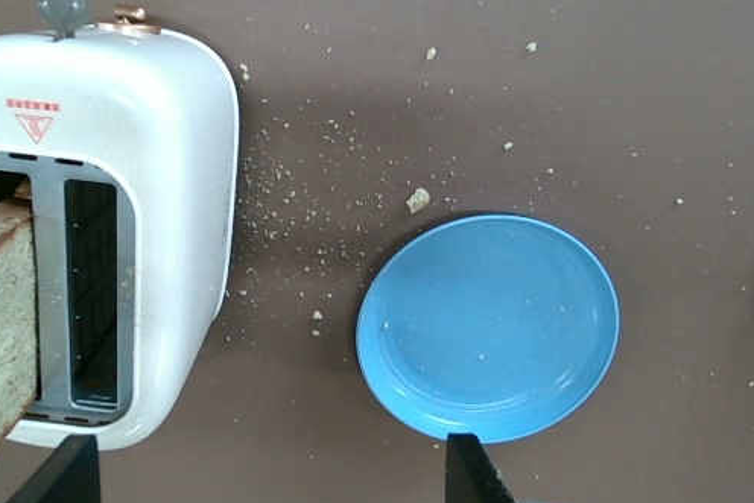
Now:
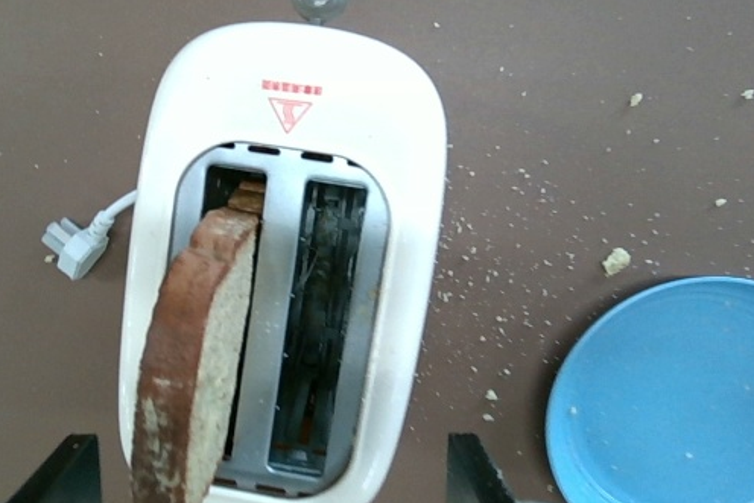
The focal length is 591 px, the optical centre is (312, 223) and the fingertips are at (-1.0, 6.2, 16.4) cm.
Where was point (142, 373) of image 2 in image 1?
out of view
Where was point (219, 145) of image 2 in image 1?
out of view
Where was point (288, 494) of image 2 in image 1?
[90, 423]
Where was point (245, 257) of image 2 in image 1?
[12, 250]
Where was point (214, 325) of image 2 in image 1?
out of view
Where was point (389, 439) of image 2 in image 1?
[168, 378]
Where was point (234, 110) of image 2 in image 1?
out of view
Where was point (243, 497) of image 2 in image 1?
[53, 428]
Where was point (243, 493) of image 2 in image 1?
[54, 424]
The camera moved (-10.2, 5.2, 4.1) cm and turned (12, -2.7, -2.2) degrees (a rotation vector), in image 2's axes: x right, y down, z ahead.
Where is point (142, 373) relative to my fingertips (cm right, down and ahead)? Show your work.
In image 1: out of view, so can't triangulate
Depth by eye ≈ 18.0 cm
Right of the camera = (x - centre x) · depth / focal length = (142 - 312) · 18.0 / 591 = -5.2 cm
Down from the camera = (y - centre y) · depth / focal length = (373 - 223) · 18.0 / 591 = 4.6 cm
From the fingertips = (right, down, depth) - fingertips = (-5.2, 4.6, 18.0) - (-1.0, 6.2, 16.4) = (-4.2, -1.6, 1.6) cm
Between the fingers? no
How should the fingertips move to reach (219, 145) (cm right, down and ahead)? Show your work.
In image 1: out of view, so can't triangulate
Depth by eye ≈ 23.9 cm
Right of the camera = (x - centre x) · depth / focal length = (219 - 312) · 23.9 / 591 = -3.8 cm
Down from the camera = (y - centre y) · depth / focal length = (145 - 223) · 23.9 / 591 = -3.2 cm
From the fingertips = (right, down, depth) - fingertips = (-3.8, -3.2, 23.9) - (-1.0, 6.2, 16.4) = (-2.8, -9.4, 7.5) cm
Between the fingers? no
